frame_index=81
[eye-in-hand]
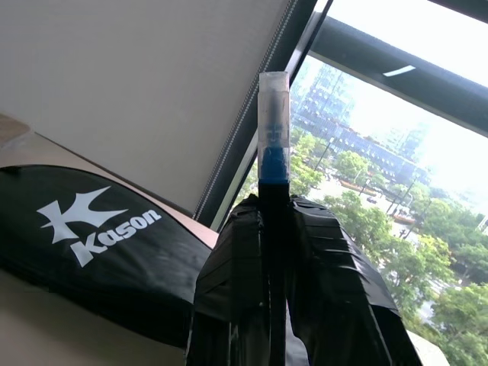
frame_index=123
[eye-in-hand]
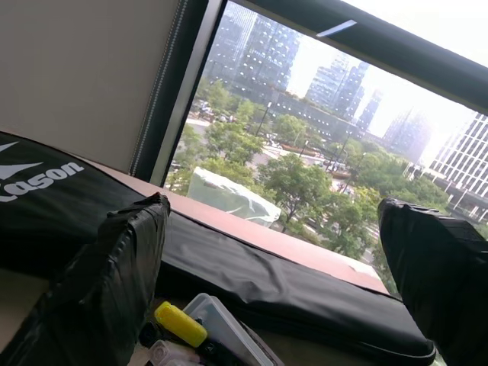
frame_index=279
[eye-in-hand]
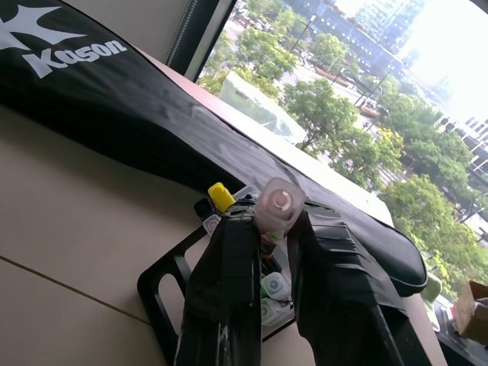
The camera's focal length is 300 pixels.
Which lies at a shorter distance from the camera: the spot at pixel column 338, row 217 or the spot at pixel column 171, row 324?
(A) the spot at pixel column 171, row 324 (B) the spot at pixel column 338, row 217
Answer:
B
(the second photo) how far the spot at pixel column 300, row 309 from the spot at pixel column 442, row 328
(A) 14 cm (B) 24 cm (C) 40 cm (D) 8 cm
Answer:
B
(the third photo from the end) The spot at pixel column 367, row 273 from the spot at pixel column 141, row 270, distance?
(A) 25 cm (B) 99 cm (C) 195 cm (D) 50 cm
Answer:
A
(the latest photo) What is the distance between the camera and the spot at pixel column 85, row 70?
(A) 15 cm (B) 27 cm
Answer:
B
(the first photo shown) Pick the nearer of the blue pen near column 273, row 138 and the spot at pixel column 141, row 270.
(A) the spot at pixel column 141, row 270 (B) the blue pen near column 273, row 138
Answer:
B
